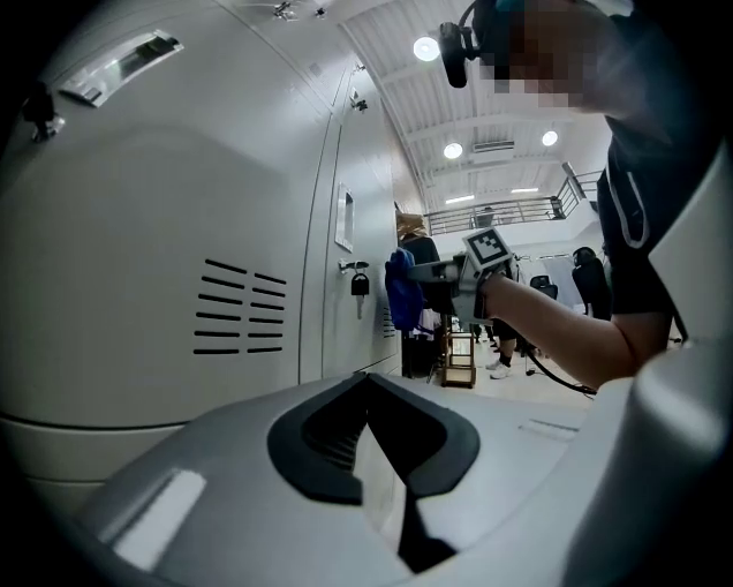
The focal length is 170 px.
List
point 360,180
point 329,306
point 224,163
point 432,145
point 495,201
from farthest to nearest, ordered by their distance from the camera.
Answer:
point 495,201 > point 432,145 > point 360,180 > point 329,306 > point 224,163

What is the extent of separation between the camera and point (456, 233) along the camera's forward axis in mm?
4701

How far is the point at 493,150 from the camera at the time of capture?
3.074 m

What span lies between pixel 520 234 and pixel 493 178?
174.1 cm

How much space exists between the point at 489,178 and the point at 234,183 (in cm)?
594.2

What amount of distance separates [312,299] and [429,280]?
21.7 cm

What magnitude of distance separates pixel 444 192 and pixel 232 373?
19.597ft

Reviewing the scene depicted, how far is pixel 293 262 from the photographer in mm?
151

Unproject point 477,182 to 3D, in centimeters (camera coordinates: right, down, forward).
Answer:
(318.5, -316.4, 397.1)

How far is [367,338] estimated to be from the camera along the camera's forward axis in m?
0.269

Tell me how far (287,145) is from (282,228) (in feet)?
0.335

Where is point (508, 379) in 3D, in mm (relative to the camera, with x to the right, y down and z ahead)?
(1435, 879, 1365)

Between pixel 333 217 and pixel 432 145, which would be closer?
pixel 333 217

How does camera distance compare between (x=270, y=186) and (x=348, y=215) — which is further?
(x=348, y=215)

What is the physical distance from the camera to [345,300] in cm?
22.3

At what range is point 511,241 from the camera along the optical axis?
12.231 ft

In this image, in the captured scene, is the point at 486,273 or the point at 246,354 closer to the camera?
the point at 246,354

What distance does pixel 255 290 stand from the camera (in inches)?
4.59

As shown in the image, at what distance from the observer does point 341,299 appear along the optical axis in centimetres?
21.6

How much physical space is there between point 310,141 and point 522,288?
37.8 cm

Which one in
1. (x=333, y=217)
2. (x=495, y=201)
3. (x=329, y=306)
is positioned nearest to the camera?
(x=329, y=306)

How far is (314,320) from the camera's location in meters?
0.169

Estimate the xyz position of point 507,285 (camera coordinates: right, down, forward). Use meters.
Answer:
(0.228, -0.012, 0.236)
